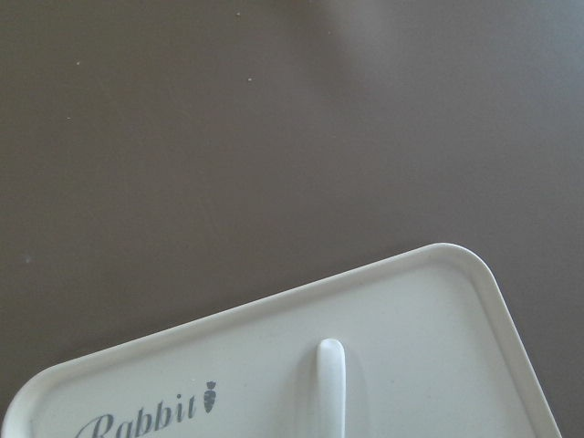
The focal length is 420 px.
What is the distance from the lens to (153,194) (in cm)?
28.7

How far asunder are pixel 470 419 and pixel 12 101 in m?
0.373

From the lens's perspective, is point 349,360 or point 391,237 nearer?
point 349,360

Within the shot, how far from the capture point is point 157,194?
28.8 centimetres

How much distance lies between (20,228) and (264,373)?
0.182m

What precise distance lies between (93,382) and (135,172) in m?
0.135

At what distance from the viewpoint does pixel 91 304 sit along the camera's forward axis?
0.266 metres

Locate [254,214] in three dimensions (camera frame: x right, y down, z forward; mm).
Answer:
(-26, -5, 290)

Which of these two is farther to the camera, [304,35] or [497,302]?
[304,35]

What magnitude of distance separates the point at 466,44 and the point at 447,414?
279mm

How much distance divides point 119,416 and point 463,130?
304 mm

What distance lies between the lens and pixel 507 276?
0.968ft

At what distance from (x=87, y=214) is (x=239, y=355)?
0.446ft

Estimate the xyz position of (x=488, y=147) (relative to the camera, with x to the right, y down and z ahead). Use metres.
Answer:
(0.148, -0.056, 0.320)

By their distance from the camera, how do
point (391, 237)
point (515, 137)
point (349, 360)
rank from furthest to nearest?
point (515, 137) → point (391, 237) → point (349, 360)

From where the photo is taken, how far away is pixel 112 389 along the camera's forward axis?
0.253 m

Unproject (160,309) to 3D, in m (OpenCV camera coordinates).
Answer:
(-0.084, 0.056, 0.269)

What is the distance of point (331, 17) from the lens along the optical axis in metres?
0.337

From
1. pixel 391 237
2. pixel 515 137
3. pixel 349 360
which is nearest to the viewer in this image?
pixel 349 360

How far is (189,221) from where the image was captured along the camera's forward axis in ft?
0.935

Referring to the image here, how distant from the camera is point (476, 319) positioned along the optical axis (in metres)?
0.284

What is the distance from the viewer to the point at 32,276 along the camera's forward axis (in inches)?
10.50

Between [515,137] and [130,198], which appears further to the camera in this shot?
[515,137]
